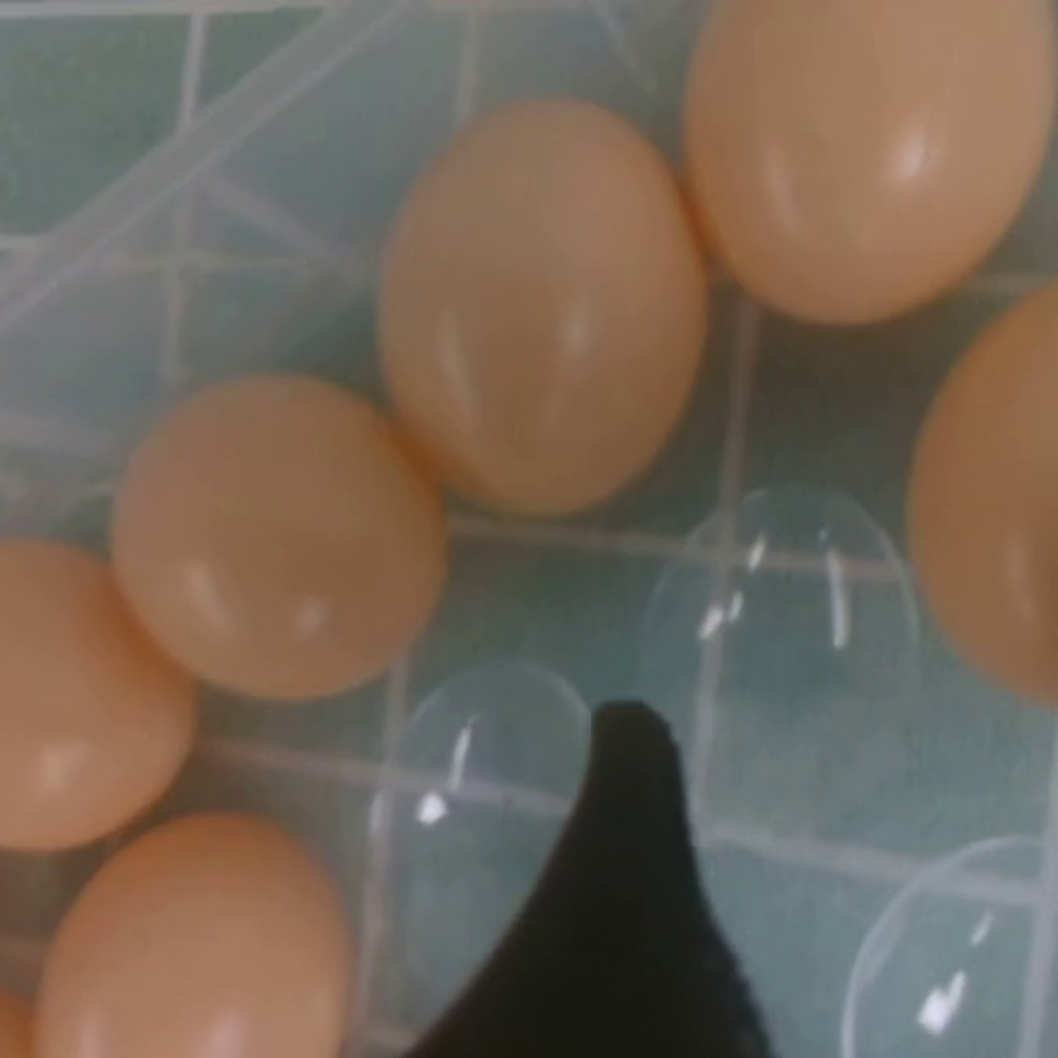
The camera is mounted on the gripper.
distance camera to the large egg at (543, 285): 161 mm
the large egg at (543, 285)_width: 42 mm
